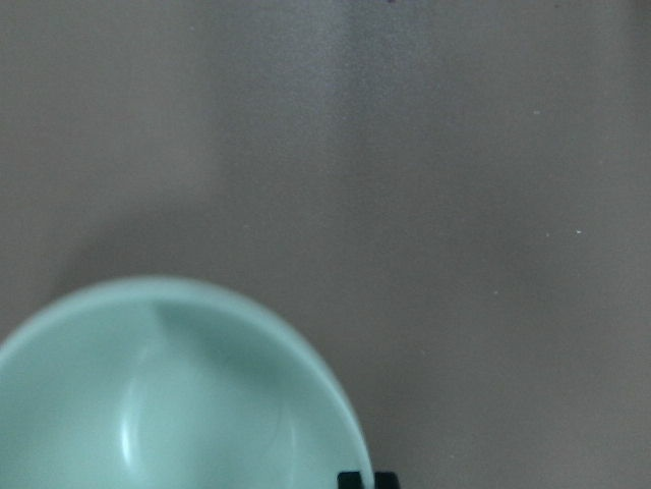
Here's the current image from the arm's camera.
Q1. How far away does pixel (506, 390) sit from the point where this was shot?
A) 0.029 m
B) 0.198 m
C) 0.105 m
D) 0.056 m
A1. B)

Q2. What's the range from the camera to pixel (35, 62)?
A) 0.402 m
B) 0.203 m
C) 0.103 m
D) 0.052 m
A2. B)

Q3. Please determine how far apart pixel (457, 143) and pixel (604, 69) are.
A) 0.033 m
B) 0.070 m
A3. B)

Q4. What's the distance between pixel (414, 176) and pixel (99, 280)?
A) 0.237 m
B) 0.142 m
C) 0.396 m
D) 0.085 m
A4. B)

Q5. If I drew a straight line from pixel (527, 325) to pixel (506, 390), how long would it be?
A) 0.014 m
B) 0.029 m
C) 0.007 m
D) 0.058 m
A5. B)

